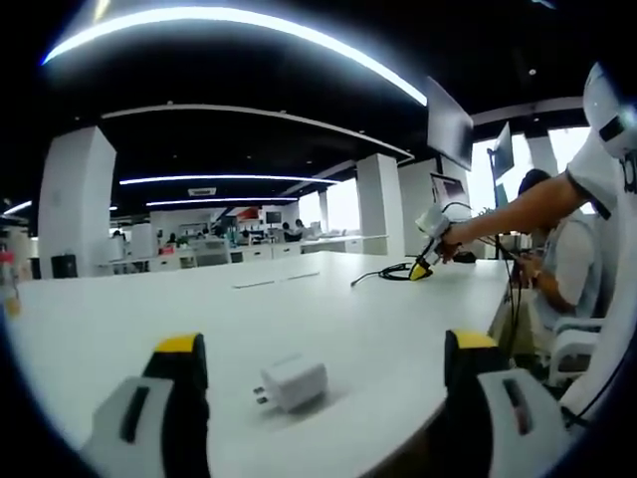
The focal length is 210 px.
Any white charger adapter in view? True or false?
Answer: true
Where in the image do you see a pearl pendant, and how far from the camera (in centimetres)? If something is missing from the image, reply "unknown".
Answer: unknown
